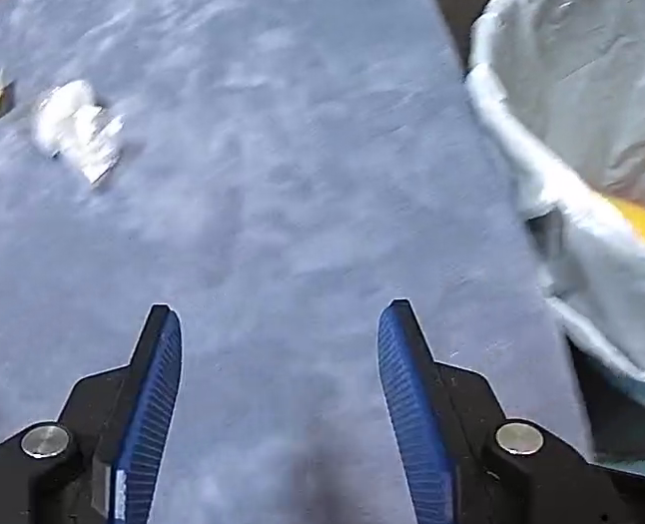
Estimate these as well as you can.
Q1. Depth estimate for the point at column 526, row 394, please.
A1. 7.9 in.

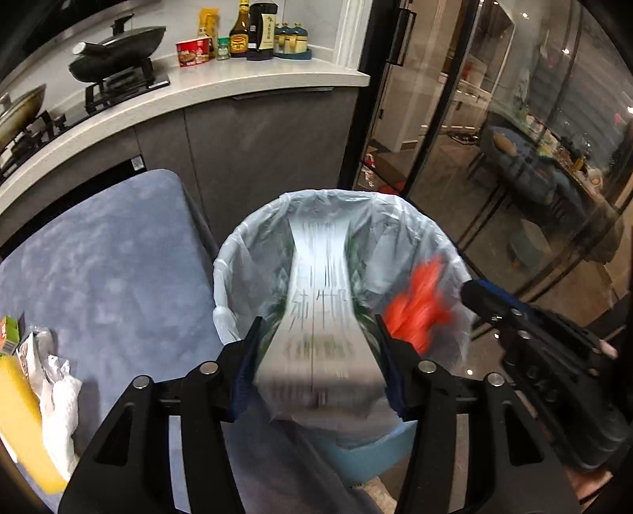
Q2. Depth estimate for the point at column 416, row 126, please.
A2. 70.6 in.

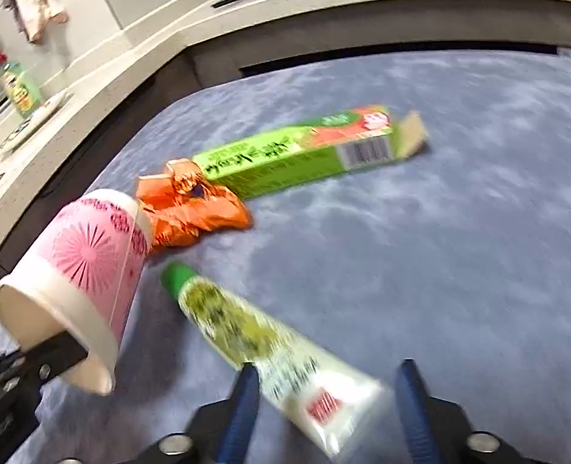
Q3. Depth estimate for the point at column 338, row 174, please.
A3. 9.5 in.

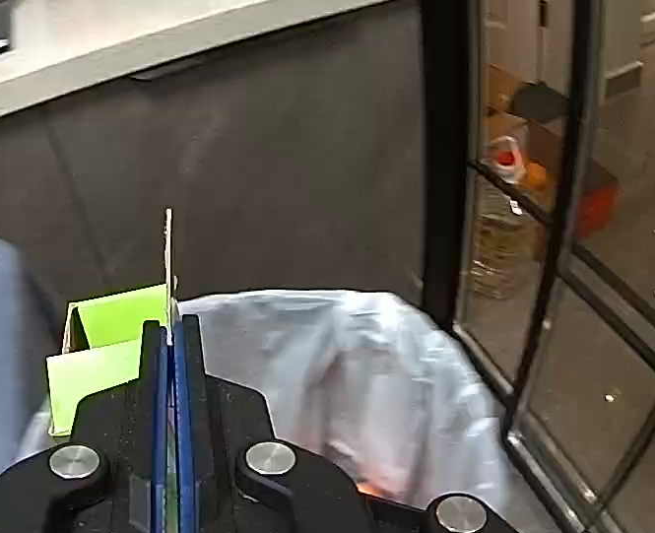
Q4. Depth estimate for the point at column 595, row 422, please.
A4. 34.4 in.

